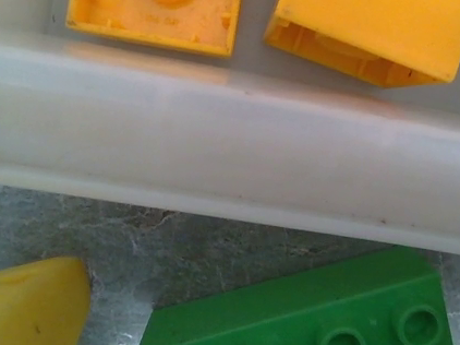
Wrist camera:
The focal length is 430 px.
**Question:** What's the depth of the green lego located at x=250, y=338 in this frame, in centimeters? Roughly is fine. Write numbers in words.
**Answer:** Eight centimetres

